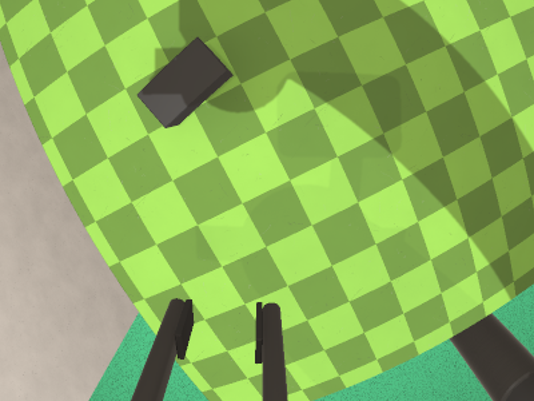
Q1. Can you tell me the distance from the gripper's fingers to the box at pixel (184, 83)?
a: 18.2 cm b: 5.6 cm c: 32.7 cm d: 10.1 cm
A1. a

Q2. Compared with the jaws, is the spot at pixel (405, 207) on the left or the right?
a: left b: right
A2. b

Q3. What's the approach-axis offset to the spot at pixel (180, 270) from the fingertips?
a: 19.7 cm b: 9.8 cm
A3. a

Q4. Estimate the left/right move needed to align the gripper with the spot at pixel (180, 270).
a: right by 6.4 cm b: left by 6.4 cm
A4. b

